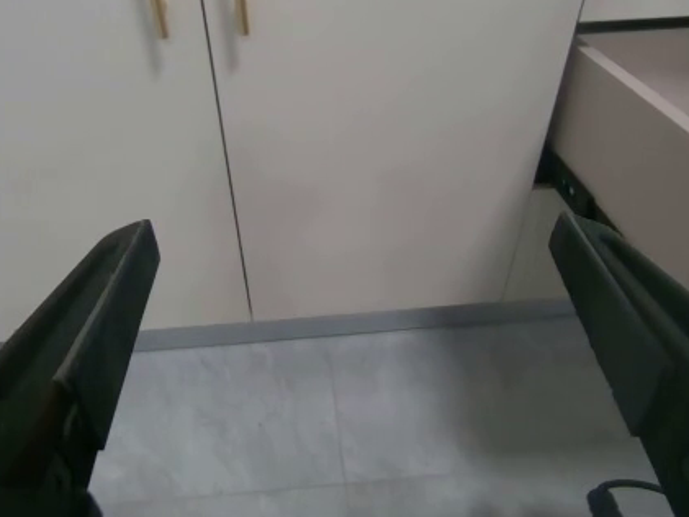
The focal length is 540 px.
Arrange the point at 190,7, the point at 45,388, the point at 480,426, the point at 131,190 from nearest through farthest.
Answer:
1. the point at 45,388
2. the point at 190,7
3. the point at 131,190
4. the point at 480,426

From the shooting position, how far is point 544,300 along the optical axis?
0.938m

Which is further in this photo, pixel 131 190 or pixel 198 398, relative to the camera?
pixel 198 398

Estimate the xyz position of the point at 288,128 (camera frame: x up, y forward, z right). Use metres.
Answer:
(0.151, 0.610, -0.065)

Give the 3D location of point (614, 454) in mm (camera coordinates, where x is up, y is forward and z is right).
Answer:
(-289, 789, 398)

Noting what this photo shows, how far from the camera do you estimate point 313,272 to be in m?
0.765

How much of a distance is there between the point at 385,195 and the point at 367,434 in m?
0.362

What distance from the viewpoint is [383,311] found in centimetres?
84.0

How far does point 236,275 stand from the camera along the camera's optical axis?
747mm

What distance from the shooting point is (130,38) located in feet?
1.696

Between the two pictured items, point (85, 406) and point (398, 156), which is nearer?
point (85, 406)

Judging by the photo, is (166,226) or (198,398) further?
(198,398)

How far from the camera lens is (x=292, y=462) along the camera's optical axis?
2.476 feet

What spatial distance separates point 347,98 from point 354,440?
0.490 m

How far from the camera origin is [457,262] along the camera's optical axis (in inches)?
31.18

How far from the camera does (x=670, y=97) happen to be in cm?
68.6

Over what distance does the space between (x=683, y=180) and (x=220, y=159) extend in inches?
18.75

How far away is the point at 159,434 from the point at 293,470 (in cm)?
21.1

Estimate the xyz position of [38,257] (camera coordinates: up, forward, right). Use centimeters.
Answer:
(0.1, 67.0, -40.3)

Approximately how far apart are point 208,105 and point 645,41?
50.8 centimetres

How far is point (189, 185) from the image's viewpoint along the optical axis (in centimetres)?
63.9

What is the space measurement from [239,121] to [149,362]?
478 mm

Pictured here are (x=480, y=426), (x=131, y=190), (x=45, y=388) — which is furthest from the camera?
(x=480, y=426)
